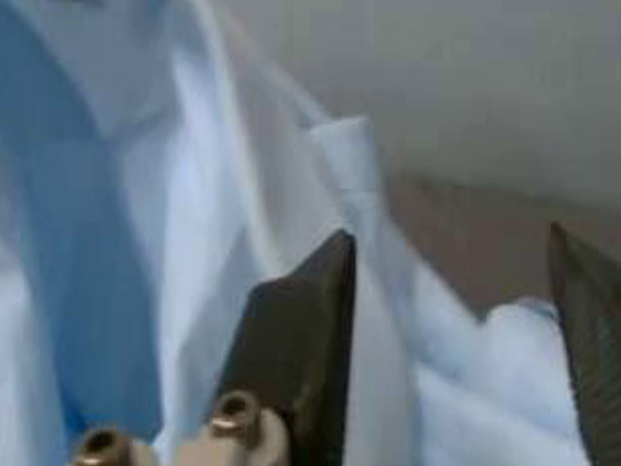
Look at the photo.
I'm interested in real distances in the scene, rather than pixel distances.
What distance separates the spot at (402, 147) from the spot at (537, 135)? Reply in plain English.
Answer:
Estimated: 11.1 cm.
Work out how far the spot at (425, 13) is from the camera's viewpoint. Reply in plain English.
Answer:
45.7 cm, roughly.
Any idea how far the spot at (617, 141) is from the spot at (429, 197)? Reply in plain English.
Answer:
Best guess: 14.9 cm.
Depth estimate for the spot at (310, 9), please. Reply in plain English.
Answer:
Somewhere near 50.3 cm.
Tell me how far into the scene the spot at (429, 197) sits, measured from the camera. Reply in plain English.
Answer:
52.1 cm from the camera.
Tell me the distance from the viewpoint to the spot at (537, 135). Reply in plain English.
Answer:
Approximately 46.0 cm.
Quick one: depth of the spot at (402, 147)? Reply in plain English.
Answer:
52.7 cm from the camera.
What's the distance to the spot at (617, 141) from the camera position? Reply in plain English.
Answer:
Looks like 43.0 cm.
